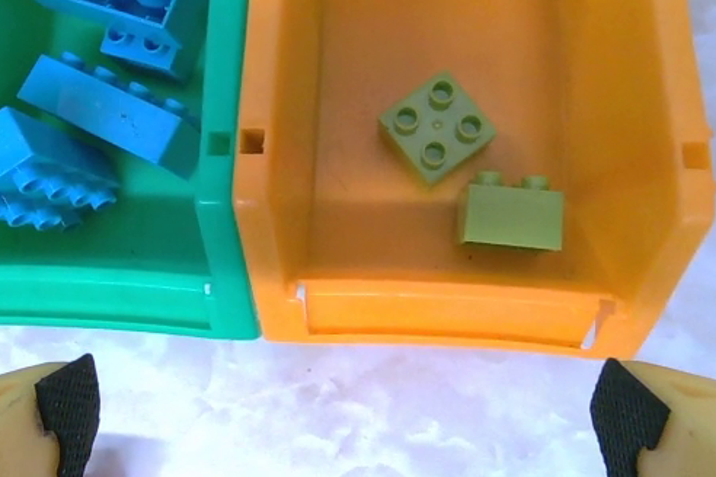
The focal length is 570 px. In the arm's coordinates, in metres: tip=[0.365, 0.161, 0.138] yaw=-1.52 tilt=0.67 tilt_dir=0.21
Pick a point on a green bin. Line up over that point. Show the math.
Green bin: at (93, 291)
Where the gripper would land: (377, 345)
Error right in the picture: about -0.093 m
Error up in the picture: about 0.019 m
Picture right, in the arm's axes = (cos(yaw), sin(yaw)) = (cos(-1.52), sin(-1.52)) = (0.051, -0.999)
Picture up, in the arm's axes = (-sin(yaw), cos(yaw)) = (0.999, 0.051)
Move = error right * picture right + error up * picture up = -0.093 * (0.051, -0.999) + 0.019 * (0.999, 0.051) = (0.014, 0.094) m
Goal = tip + move = (0.365, 0.161) + (0.014, 0.094) = (0.379, 0.255) m
Length of the move = sqrt(0.014^2 + 0.094^2) = 0.095 m
Lined up before moving (within 0.02 m)? 0.095 >= 0.02, so no
